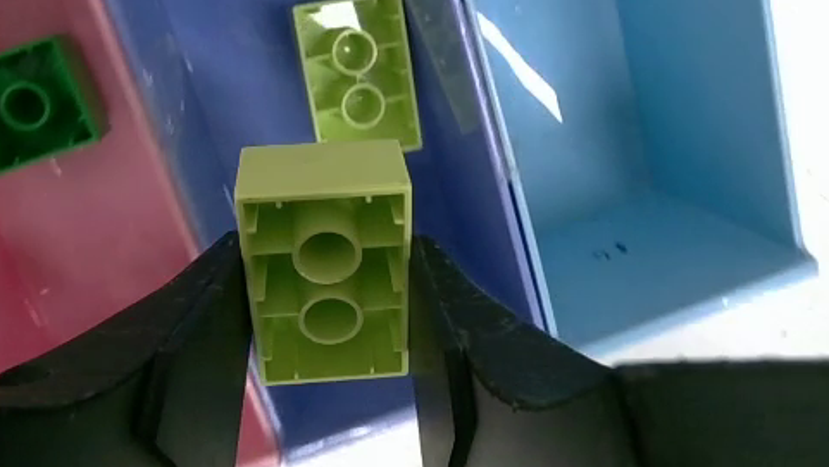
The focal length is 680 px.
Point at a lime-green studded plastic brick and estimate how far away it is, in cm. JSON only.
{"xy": [324, 207], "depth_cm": 12.9}
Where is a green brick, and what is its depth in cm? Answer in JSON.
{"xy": [30, 100], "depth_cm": 19.8}
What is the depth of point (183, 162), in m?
0.168
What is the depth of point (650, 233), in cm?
21.6
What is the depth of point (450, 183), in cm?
21.7
